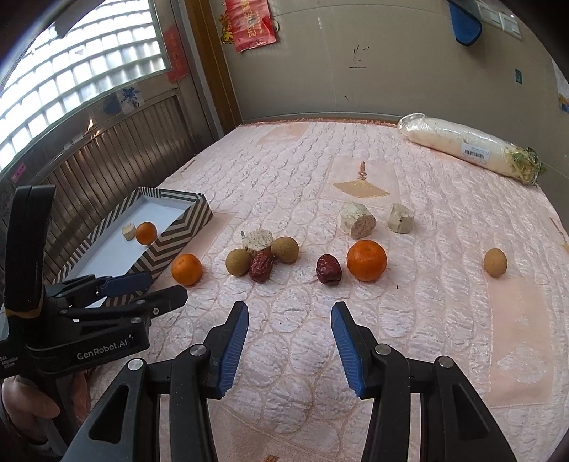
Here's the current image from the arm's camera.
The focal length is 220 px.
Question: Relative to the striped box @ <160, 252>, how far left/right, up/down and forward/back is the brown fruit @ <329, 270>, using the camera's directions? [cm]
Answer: right by 17.7 cm; down by 1.4 cm; back by 4.6 cm

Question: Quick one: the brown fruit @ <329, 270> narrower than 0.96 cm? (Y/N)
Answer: N

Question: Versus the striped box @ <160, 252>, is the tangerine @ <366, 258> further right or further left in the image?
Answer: right

